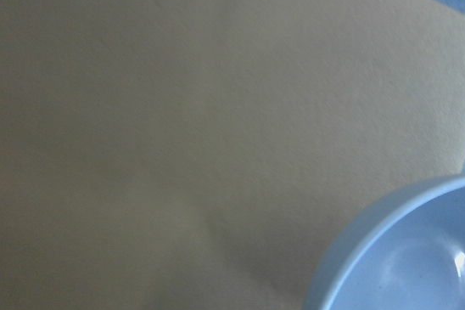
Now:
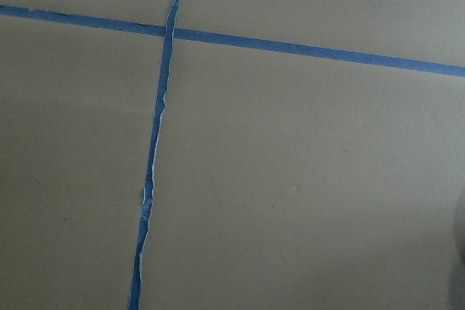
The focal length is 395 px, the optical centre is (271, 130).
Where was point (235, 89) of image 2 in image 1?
out of view
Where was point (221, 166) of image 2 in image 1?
out of view
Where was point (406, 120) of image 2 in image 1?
[240, 10]
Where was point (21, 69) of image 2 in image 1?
out of view
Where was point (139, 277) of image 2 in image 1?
out of view
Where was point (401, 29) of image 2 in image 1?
out of view
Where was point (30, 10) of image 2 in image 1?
out of view
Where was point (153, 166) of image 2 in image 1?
out of view
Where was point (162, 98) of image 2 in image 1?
out of view
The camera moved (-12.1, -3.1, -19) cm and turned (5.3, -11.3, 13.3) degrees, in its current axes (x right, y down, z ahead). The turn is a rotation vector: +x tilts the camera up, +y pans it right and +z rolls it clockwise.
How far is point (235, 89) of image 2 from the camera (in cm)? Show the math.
In image 1: out of view, so can't triangulate
Depth by eye: about 38.6 cm
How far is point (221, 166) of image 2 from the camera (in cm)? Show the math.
In image 1: out of view, so can't triangulate
Depth by eye: about 38.3 cm
